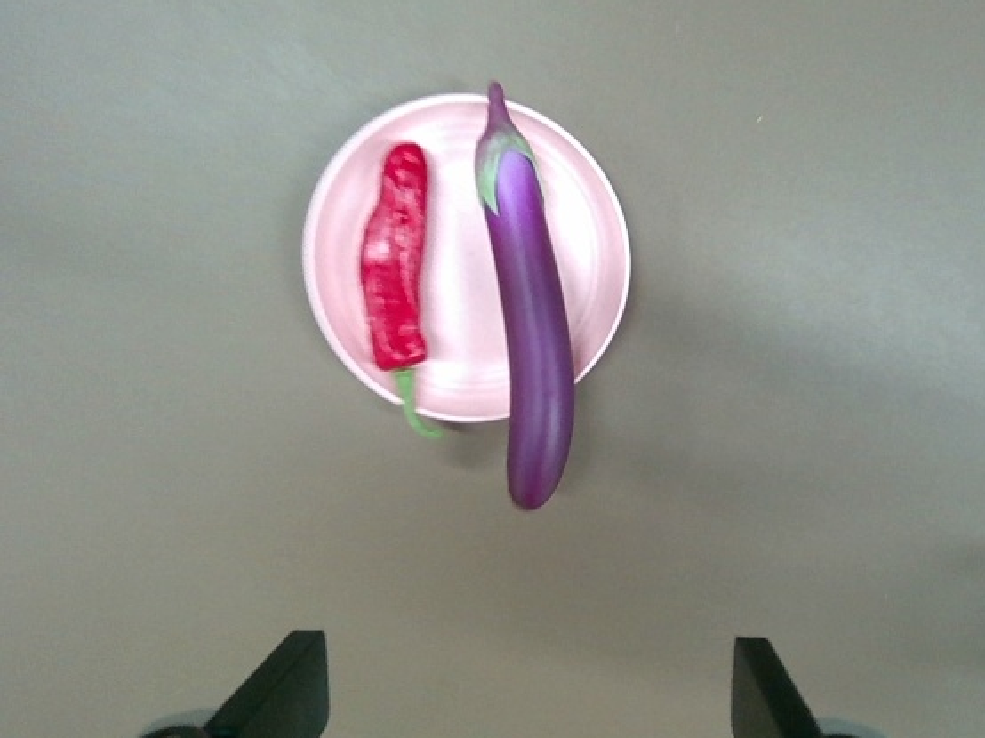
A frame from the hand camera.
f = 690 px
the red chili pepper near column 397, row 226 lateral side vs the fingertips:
left
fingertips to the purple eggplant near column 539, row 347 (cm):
25.8
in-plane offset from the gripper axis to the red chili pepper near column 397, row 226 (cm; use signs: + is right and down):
-9.4, -15.2
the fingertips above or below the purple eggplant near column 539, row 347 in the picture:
below
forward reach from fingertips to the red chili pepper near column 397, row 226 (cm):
25.2
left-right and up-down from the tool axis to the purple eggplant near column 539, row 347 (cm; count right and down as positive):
-1.0, -8.1
